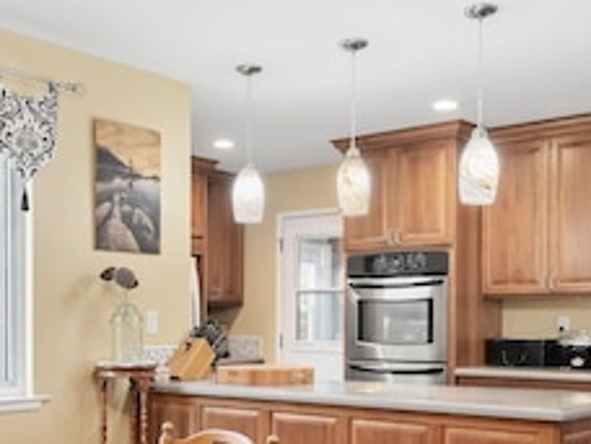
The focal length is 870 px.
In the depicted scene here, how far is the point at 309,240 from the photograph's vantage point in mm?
6911

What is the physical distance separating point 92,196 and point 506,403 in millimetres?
2094

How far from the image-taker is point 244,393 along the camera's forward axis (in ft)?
12.3

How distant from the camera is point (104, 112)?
4.15 meters

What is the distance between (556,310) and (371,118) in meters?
1.70

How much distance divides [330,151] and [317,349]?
150 centimetres

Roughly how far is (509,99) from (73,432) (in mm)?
2961

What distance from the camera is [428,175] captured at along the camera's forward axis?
5633 mm

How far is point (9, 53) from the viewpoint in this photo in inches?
149

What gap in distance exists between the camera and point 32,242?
3.78 meters

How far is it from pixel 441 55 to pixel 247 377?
5.74 feet

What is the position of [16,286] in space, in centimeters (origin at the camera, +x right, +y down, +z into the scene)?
(-122, 29, 378)

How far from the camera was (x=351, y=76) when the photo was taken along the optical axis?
455 centimetres

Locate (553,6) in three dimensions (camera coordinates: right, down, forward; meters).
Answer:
(1.01, -0.83, 3.61)

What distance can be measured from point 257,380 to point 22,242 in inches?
47.9

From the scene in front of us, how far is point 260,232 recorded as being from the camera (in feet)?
23.5

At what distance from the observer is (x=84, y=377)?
12.9 feet

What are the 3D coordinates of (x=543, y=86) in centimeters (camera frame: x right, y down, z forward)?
(129, -68, 475)
